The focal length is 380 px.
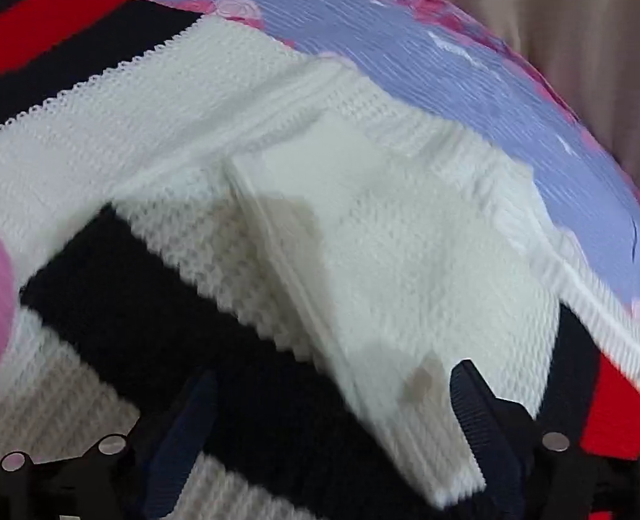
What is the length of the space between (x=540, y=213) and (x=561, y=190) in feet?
0.196

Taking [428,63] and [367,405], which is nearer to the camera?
[367,405]

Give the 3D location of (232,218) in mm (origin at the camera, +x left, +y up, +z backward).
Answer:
(33, 15, -139)

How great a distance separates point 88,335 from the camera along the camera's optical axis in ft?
0.350

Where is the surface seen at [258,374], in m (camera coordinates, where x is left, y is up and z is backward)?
(0.020, -0.037, -0.118)

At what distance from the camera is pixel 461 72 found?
291 mm

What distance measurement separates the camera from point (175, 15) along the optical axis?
0.623 feet

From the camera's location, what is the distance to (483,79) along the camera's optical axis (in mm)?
301

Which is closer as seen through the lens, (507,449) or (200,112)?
(507,449)

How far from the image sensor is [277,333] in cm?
12.6

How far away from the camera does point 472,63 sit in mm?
309

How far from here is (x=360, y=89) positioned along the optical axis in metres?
0.205

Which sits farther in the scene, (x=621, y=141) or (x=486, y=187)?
(x=621, y=141)

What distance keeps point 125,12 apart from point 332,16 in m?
0.163

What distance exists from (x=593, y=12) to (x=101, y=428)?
0.520 meters

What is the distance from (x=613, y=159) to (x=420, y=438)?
48.1 centimetres

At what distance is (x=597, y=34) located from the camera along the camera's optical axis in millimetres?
286

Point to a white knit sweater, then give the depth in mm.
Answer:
[235,209], 141 mm
